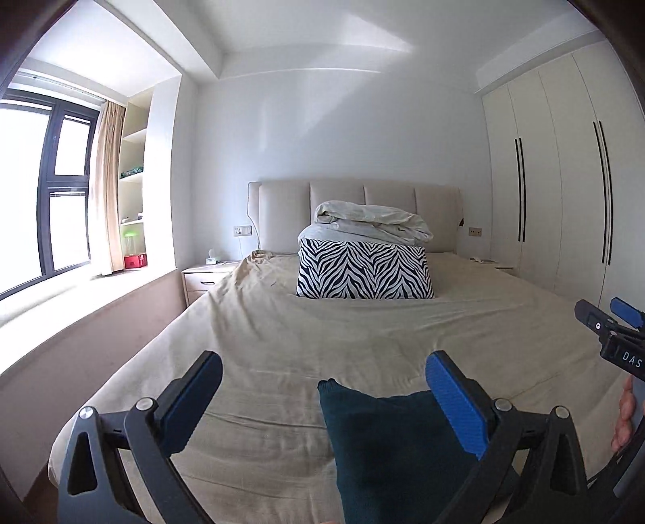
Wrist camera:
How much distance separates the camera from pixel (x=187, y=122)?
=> Close to 5.6 ft.
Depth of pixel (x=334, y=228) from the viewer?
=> The depth is 4.0 ft.
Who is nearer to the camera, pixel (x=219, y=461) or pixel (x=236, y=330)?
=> Pixel (x=219, y=461), by the look of it.
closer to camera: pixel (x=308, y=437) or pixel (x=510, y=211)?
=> Pretty sure it's pixel (x=308, y=437).
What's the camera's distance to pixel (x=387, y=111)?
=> Close to 6.2 ft.
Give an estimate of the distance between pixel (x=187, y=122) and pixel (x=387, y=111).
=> They're about 6.2 ft apart.
